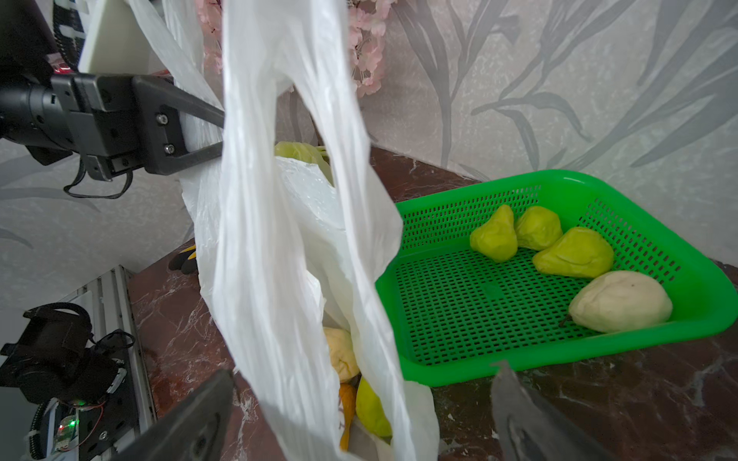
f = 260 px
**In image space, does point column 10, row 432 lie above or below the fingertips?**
below

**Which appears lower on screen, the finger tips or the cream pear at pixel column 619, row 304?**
the finger tips

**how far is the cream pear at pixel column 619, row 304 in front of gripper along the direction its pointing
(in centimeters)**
approximately 17.4 centimetres

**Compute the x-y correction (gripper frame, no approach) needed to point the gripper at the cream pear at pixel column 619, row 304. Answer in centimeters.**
30.0 centimetres right and 11.7 centimetres down

